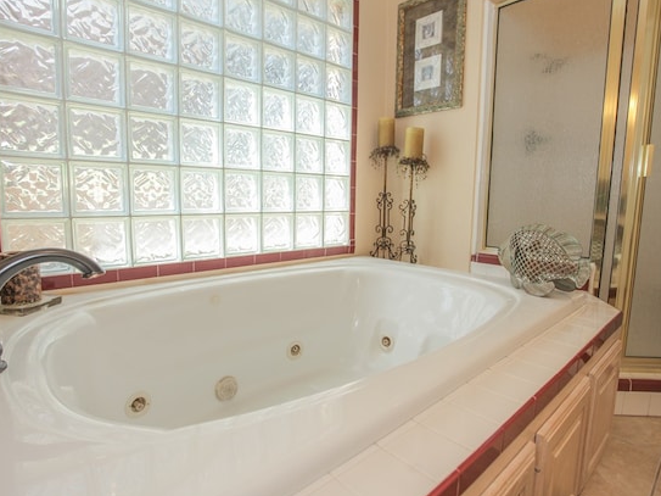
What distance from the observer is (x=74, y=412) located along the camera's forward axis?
50 cm

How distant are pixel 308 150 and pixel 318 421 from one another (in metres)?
1.46

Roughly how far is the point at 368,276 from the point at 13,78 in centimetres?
137

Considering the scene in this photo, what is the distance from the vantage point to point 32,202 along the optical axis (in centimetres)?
106

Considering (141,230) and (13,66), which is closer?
(13,66)

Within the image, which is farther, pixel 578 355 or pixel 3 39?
pixel 3 39

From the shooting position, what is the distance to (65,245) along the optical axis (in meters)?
1.12

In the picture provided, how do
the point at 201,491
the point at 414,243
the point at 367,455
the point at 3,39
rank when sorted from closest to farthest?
the point at 201,491, the point at 367,455, the point at 3,39, the point at 414,243

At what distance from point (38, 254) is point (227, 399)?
0.82 m

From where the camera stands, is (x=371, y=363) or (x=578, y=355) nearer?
(x=578, y=355)

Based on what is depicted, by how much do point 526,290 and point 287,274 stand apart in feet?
2.76

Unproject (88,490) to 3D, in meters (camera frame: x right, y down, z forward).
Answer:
(-0.24, 0.24, 0.34)

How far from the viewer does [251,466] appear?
0.38m

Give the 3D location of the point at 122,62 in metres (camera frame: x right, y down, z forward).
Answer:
(-0.70, -0.62, 1.17)

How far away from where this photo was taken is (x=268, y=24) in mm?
1521

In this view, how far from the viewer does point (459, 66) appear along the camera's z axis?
5.76ft

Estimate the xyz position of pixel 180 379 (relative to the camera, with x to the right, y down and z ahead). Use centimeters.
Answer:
(-48, 42, 114)

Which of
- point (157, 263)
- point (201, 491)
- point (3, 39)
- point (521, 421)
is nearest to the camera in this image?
point (201, 491)

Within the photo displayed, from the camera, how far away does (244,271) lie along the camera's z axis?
1.52m

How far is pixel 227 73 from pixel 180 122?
0.94ft

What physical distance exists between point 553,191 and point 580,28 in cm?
67

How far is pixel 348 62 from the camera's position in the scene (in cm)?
187

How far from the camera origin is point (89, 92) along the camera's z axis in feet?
3.66
